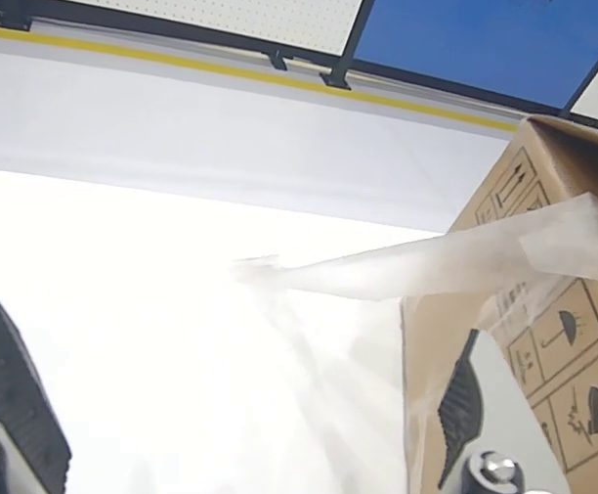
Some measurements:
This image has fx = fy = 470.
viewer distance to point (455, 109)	276 centimeters
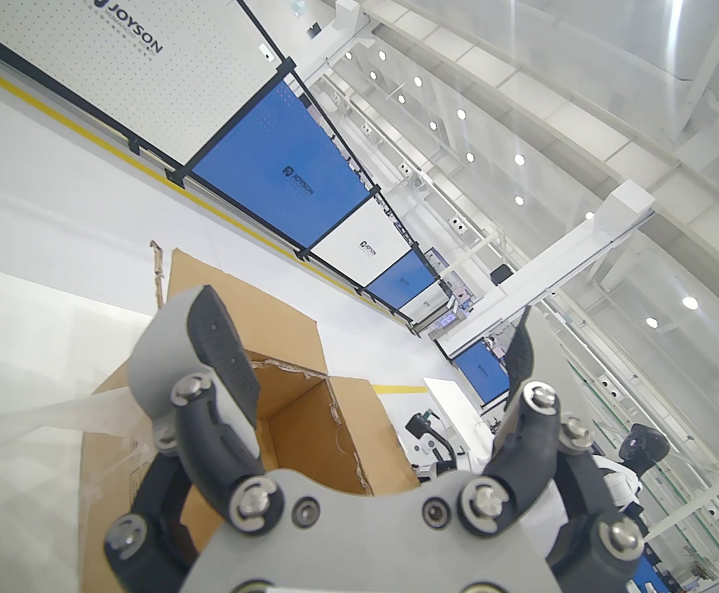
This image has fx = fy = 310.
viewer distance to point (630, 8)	370 centimeters
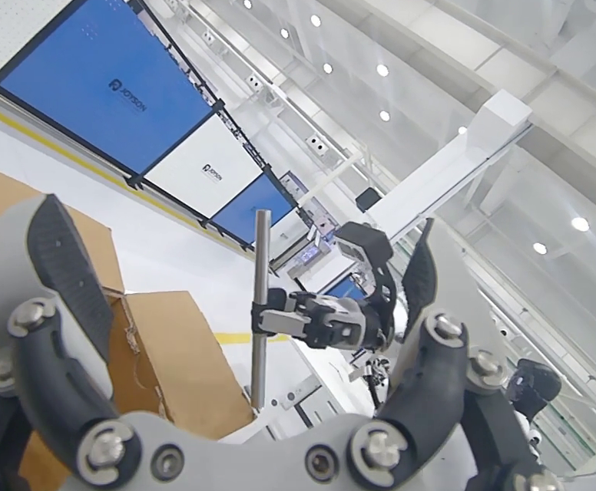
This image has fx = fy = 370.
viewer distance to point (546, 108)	593 centimeters
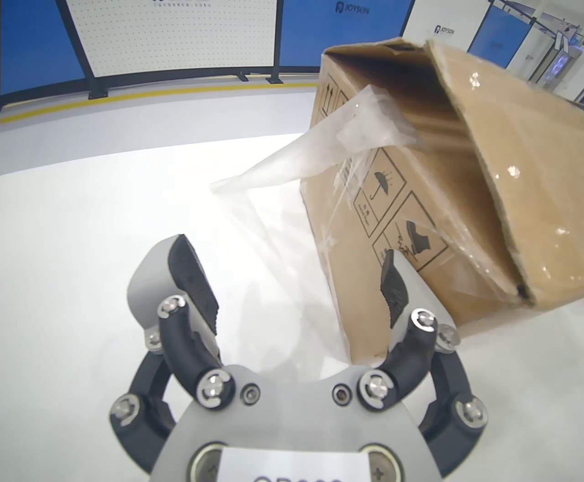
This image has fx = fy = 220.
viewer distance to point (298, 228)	28 centimeters
